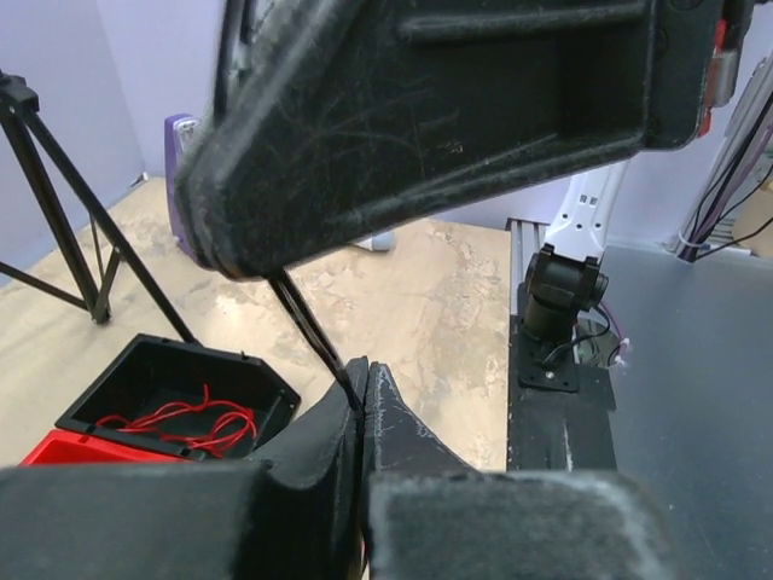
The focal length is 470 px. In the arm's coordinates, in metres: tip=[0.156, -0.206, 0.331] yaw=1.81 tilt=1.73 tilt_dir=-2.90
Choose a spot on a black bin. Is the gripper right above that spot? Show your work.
Black bin: pixel (157, 371)
Spot straight below the gripper: below the image
Offset right in the image ≈ -0.234 m
Offset up in the image ≈ 0.245 m
Image right, in the arm's axes = (cos(yaw), sin(yaw)) = (cos(1.81), sin(1.81)) = (-0.237, 0.972)
Image up, in the arm's axes = (-sin(yaw), cos(yaw)) = (-0.972, -0.237)
Move = offset right × image right + offset up × image up = -0.234 × (-0.237, 0.972) + 0.245 × (-0.972, -0.237) = (-0.183, -0.286) m
Target = tip + move = (0.156, -0.206) + (-0.183, -0.286) = (-0.027, -0.492) m
Length of the move = √((-0.183)² + (-0.286)²) = 0.340 m
Lined up (within 0.02 m)? 0.340 ≥ 0.02, so no
